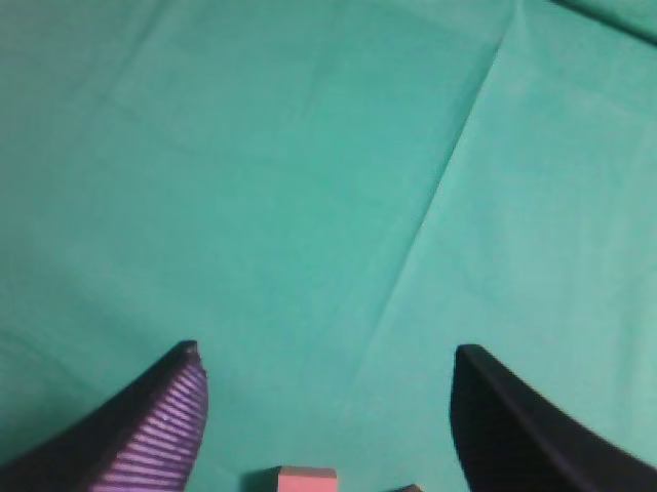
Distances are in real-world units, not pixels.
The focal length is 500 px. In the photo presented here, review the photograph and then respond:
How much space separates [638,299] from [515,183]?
0.110m

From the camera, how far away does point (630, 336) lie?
33.1 cm

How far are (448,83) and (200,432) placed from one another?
0.327m

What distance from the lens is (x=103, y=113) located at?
37.2cm

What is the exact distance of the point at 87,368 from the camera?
322 millimetres

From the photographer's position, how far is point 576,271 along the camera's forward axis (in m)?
0.342

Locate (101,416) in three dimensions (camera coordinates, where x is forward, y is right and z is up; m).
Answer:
(0.083, -0.037, -0.031)

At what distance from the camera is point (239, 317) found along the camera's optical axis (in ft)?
1.078

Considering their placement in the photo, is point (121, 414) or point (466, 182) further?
point (466, 182)

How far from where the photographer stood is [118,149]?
0.363 m

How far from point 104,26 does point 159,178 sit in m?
0.138

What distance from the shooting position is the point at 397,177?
0.358 metres

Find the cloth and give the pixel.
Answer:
[440, 196]

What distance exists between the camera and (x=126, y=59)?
1.261 ft

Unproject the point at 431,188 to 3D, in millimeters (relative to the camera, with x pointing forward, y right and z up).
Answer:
(355, 71, 28)

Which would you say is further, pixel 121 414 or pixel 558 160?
pixel 558 160

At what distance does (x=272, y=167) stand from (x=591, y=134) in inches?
9.16

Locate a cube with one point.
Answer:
[305,478]
